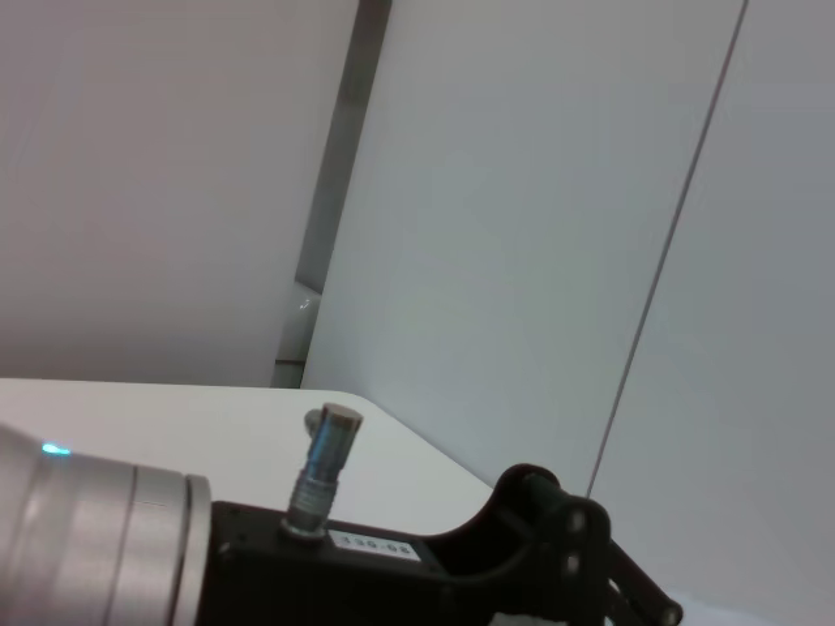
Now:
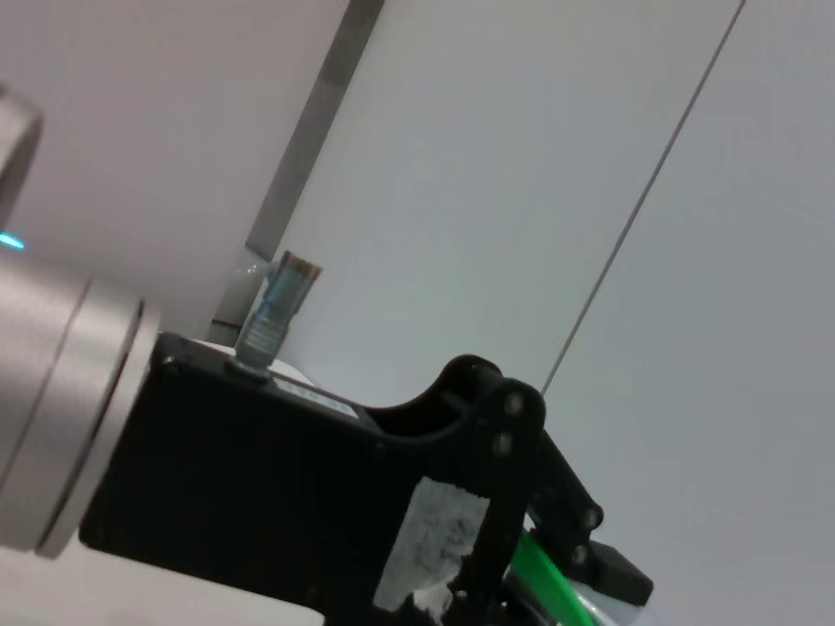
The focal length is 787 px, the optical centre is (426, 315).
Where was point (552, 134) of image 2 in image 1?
[580, 128]
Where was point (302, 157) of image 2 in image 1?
[334, 184]
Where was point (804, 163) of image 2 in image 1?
out of view
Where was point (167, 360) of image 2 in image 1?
[223, 548]
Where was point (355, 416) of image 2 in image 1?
[417, 559]
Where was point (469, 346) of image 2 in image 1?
[529, 354]
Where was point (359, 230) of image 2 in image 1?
[402, 249]
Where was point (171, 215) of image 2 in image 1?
[219, 266]
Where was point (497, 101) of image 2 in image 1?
[518, 100]
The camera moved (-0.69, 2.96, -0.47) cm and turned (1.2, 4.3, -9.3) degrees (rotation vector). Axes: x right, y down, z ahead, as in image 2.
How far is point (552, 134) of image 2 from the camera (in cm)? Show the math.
Same point in image 1: (580, 128)
Lens distortion: small
Corrected for the turn = (580, 128) rotated by (-1.2, -4.3, 9.3) degrees = (545, 170)
Shift in y = 170 - 134 = 36 px
Pixels from centre = 170 - 315 = -145 px
Depth = (focal length * move down - pixels from centre * move ahead) / shift = (787 * 2.96 - (-145) * (-0.47)) / 36 = (2329.52 - 68.15) / 36 = 2261.37 / 36 = 62.8 cm
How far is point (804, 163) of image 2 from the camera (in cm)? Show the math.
Same point in image 1: out of view, so can't triangulate
Estimated depth ≈ 48.4 cm
